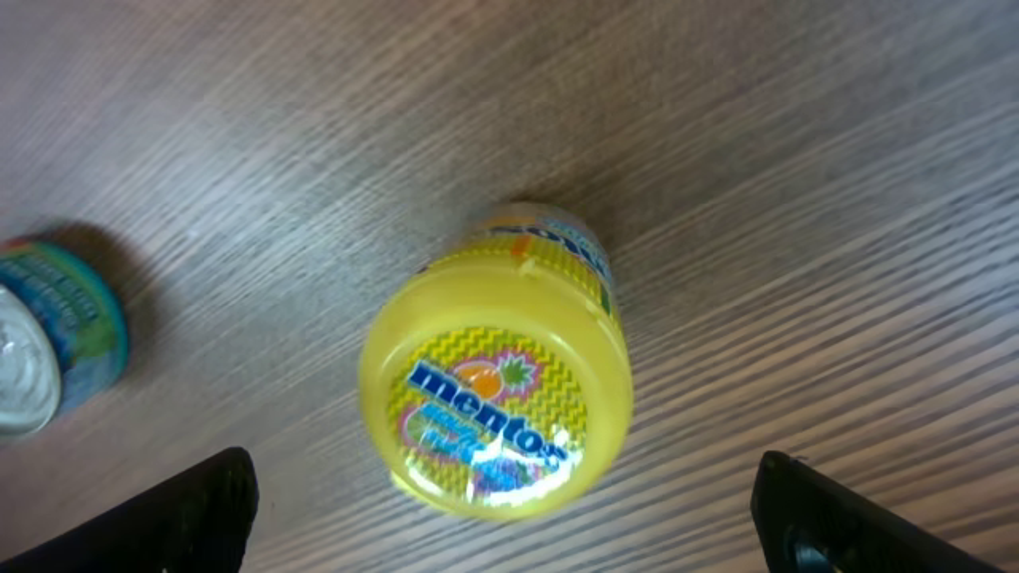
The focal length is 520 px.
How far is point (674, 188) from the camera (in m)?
0.168
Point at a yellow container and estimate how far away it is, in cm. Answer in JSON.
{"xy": [497, 382], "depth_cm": 9.6}
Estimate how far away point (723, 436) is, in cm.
19.3
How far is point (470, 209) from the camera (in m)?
0.180
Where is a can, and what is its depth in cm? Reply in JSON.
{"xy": [61, 315], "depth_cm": 19.0}
